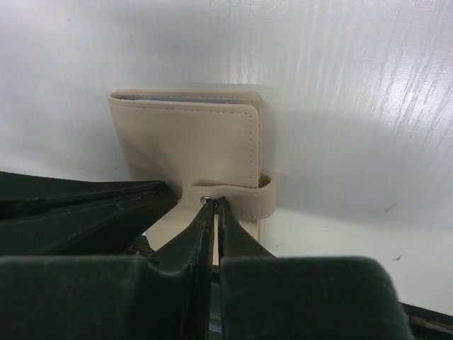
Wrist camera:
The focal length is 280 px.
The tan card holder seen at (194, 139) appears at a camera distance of 13 cm.
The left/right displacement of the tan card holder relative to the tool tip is 1 cm left.
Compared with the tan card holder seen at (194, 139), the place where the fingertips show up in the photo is lower.
